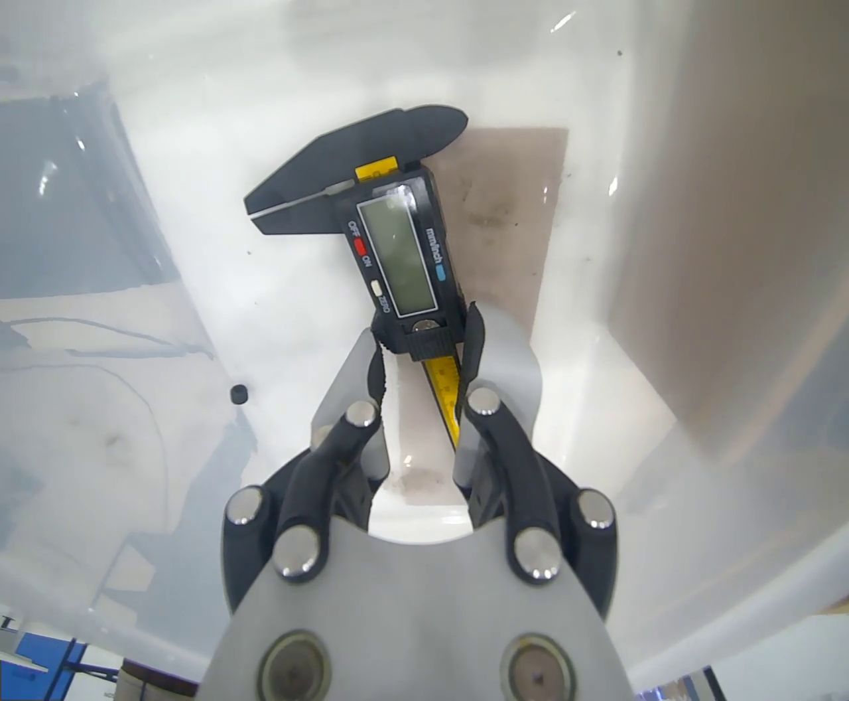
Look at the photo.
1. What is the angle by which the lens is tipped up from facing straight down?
37°.
